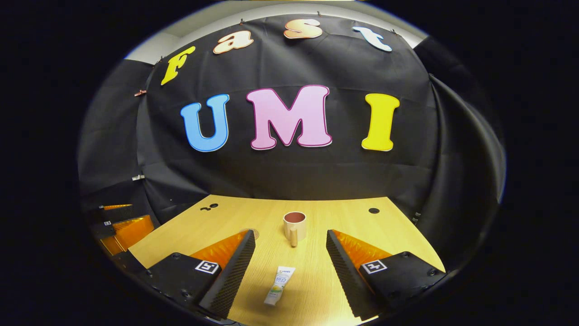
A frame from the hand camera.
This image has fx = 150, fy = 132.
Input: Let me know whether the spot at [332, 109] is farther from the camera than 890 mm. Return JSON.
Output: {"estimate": false}
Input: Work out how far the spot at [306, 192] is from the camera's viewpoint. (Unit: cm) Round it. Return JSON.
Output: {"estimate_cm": 73}
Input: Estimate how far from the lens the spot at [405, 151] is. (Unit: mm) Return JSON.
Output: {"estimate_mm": 549}
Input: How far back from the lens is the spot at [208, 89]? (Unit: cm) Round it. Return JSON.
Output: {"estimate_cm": 54}
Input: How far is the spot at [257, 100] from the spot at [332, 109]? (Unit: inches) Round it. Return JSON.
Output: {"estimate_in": 12}
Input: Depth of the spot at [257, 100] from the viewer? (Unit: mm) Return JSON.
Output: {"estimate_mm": 550}
